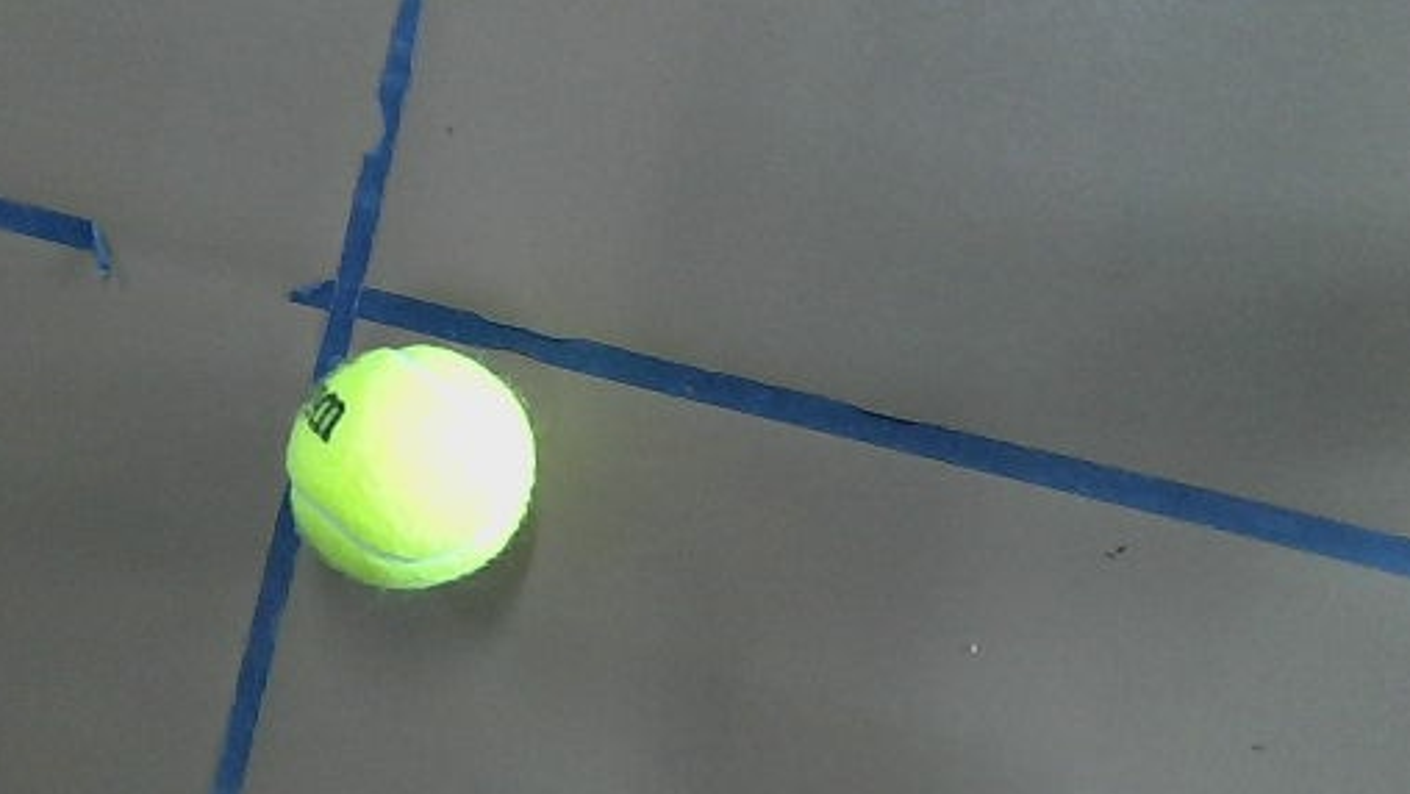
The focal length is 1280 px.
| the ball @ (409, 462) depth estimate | 33 cm. |
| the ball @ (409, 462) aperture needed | 7 cm. |
